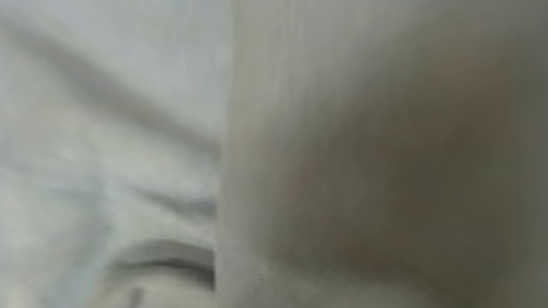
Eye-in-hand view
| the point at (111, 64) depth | 17.3 centimeters |
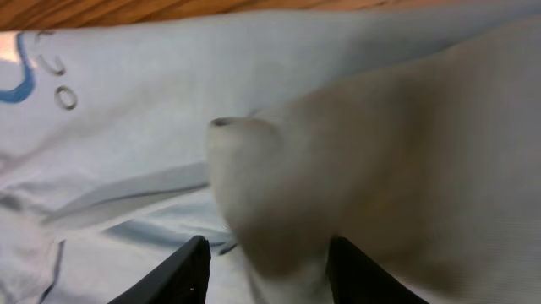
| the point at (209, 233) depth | 14.0 centimeters |
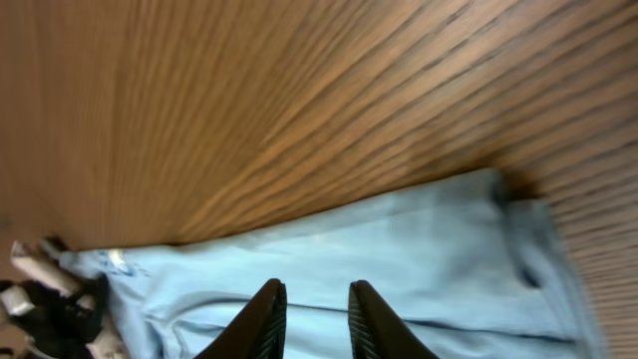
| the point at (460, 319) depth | 15.8 centimeters |
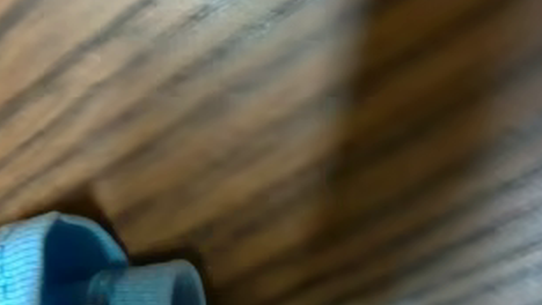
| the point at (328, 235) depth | 8.2 centimeters |
